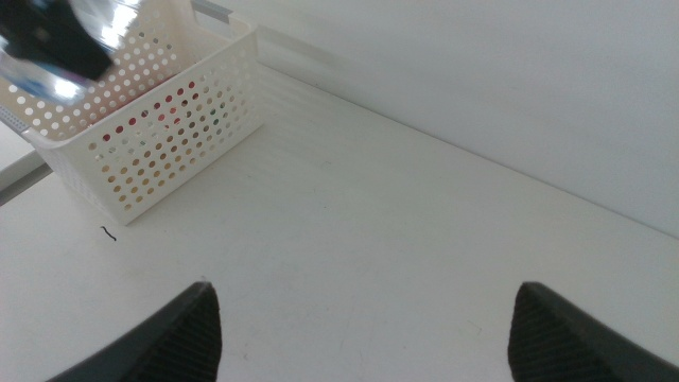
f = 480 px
The basket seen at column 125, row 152 is located 0.444 meters from the end effector's fingertips.
